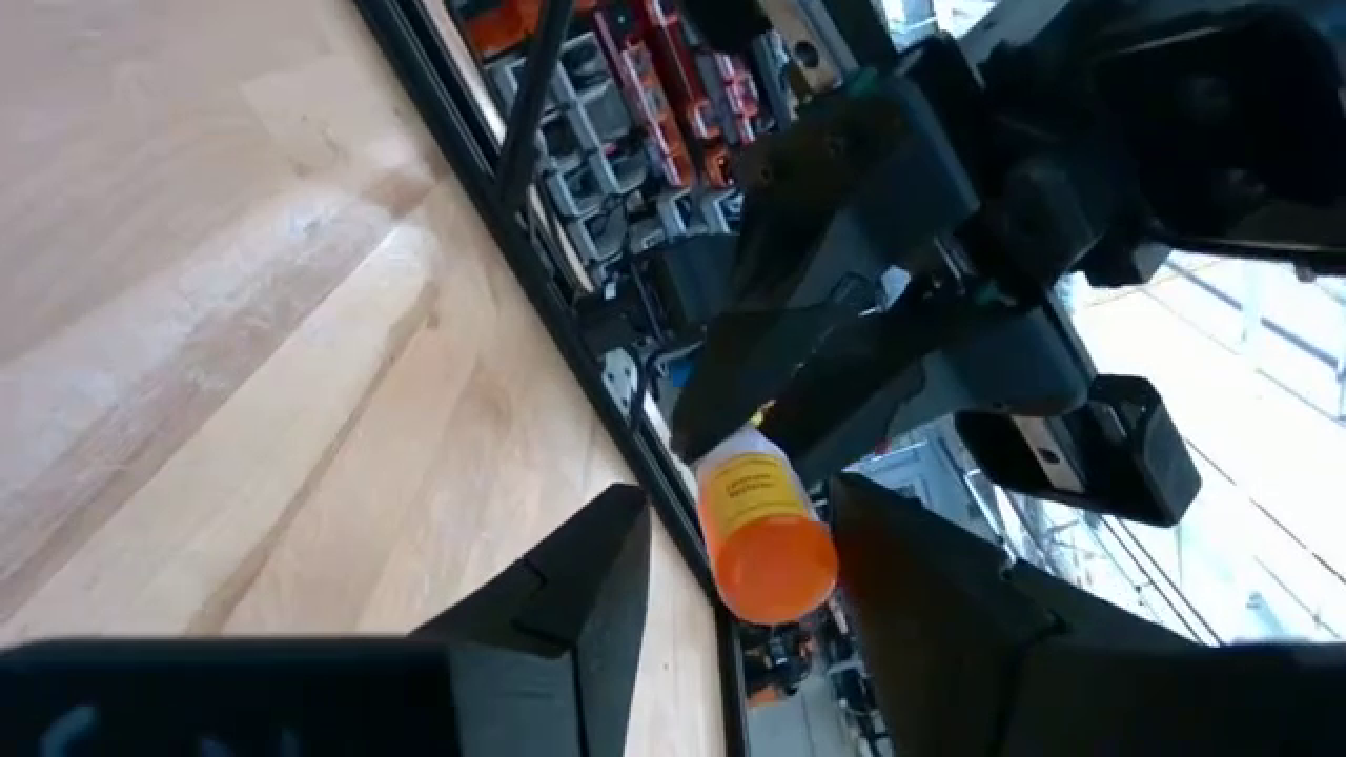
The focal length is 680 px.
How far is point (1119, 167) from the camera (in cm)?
13.4
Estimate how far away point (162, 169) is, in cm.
24.9
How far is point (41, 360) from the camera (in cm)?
18.8
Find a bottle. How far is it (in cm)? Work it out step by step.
Pixel: (768, 543)
Endpoints: (711, 556), (808, 502)
Size in the image = sqrt((808 - 711)^2 + (556 - 502)^2) = 111 px
Real size: about 1.7 cm
Depth = focal length * real size / size in the image = 680 * 1.7 / 111 = 10.4 cm
